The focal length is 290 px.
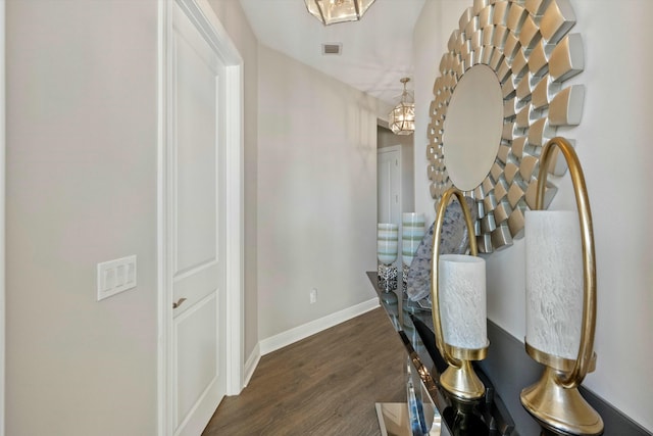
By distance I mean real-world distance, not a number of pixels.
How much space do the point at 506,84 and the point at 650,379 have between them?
85 cm

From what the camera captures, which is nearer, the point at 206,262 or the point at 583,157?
the point at 583,157

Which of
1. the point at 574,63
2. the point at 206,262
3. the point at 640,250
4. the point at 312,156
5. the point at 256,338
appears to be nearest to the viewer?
the point at 640,250

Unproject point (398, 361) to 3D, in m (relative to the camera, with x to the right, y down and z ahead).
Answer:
(0.60, 1.20, 2.42)

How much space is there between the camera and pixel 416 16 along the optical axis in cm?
212

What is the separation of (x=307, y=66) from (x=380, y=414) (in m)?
3.01

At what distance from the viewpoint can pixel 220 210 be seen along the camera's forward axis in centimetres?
191

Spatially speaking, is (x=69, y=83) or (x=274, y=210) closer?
(x=69, y=83)

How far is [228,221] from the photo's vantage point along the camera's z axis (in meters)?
1.97

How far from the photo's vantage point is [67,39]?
2.50 ft

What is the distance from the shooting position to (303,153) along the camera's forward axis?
2900mm

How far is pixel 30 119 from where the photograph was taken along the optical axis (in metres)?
0.66

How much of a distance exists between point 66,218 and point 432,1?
2.18m

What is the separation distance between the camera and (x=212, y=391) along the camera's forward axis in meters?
1.80

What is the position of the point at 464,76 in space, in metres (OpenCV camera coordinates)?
(0.60, -0.61, 1.25)

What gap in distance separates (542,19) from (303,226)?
2.36 meters

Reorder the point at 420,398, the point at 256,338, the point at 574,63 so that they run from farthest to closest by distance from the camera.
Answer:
the point at 256,338
the point at 420,398
the point at 574,63

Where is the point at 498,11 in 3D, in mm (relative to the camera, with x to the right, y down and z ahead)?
(581, -696, 976)

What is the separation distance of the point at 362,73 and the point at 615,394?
10.4 feet

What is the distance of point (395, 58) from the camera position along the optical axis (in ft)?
9.11

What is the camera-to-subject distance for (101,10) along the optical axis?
0.87m

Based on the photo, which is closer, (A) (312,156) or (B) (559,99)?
(B) (559,99)

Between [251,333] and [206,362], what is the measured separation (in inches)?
24.5
